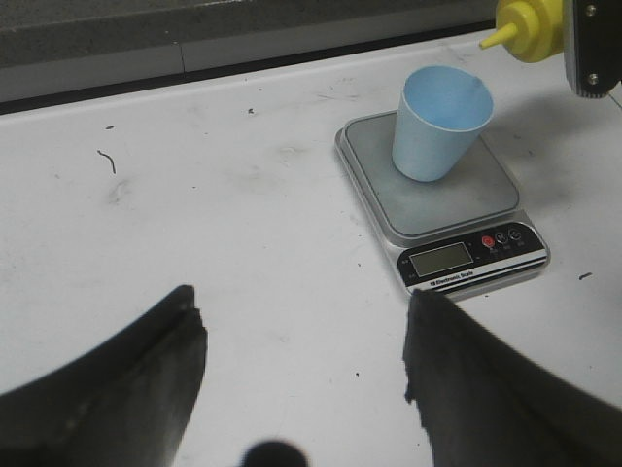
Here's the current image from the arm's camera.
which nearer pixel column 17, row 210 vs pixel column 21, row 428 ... Pixel column 21, row 428.
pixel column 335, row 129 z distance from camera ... 523 millimeters.
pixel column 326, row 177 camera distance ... 486 millimeters.
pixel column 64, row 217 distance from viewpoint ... 433 millimeters.
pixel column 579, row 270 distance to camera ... 450 millimeters.
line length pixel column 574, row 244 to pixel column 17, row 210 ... 523 millimeters.
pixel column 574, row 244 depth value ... 467 millimeters.
